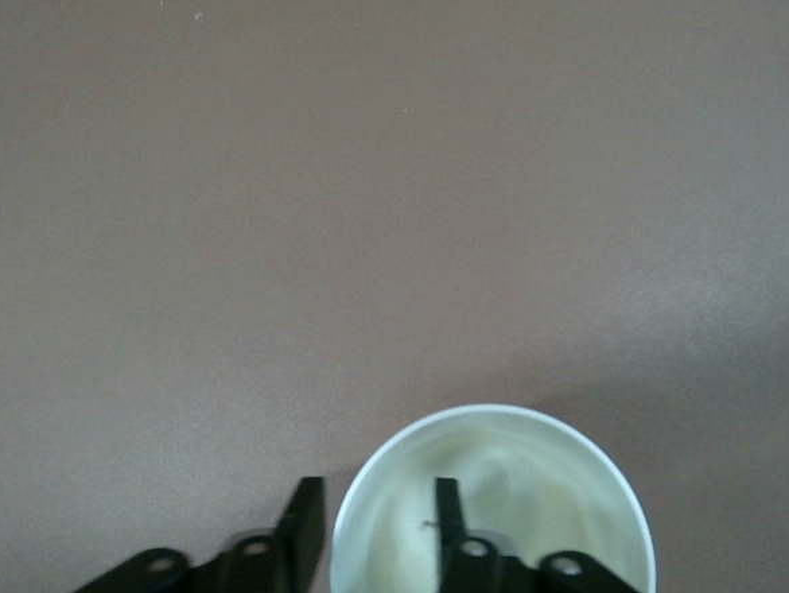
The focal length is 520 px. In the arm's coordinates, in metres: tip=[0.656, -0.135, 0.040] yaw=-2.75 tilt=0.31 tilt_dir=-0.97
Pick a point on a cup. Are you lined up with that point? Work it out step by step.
Cup: pixel (541, 491)
Spot straight below the gripper: (376, 526)
Error right in the image ≈ 0.055 m
Error up in the image ≈ 0.008 m
Image right, in the arm's axes = (cos(yaw), sin(yaw)) = (cos(-2.75), sin(-2.75)) = (-0.924, -0.382)
Image up, in the arm's axes = (-sin(yaw), cos(yaw)) = (0.382, -0.924)
Move = error right · image right + error up · image up = 0.055 · (-0.924, -0.382) + 0.008 · (0.382, -0.924) = (-0.048, -0.028) m
Target = tip + move = (0.656, -0.135) + (-0.048, -0.028) = (0.608, -0.163) m
Length of the move = √((-0.048)² + (-0.028)²) = 0.056 m
Lined up (within 0.02 m)? 0.056 ≥ 0.02, so no
